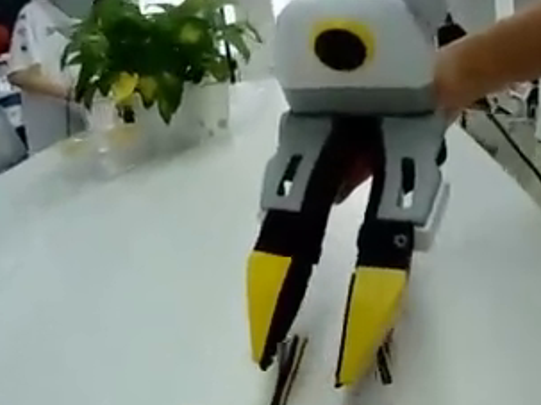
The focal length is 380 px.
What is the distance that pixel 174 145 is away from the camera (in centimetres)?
68.4

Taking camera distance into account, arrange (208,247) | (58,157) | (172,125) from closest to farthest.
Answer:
1. (208,247)
2. (172,125)
3. (58,157)

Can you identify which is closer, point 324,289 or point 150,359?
point 150,359

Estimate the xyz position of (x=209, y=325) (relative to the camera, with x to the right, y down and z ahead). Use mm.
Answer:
(-42, 83, 245)

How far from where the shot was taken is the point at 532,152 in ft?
9.284

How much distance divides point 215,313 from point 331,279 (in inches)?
3.53

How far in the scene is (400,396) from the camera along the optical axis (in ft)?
0.560

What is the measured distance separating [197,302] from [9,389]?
0.528ft

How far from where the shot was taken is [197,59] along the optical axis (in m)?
0.645

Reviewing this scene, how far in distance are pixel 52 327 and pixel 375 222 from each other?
261mm

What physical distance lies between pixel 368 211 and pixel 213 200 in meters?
0.309

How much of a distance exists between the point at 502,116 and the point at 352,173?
4733 millimetres

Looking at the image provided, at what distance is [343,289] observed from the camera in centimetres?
26.4

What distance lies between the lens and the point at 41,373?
0.210 meters

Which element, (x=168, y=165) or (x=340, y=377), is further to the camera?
(x=168, y=165)

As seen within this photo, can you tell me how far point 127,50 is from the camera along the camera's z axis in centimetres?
58.5

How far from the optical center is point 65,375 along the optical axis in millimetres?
208

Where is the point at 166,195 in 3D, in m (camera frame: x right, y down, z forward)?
(-0.137, -0.011, 0.489)

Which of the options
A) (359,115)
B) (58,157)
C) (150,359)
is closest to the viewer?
(359,115)

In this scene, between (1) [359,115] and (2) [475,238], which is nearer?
(1) [359,115]

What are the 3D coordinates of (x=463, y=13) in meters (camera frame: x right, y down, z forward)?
(2.739, -2.851, 4.486)

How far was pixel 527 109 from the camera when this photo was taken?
3.563 m

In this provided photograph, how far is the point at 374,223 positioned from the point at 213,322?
145 mm
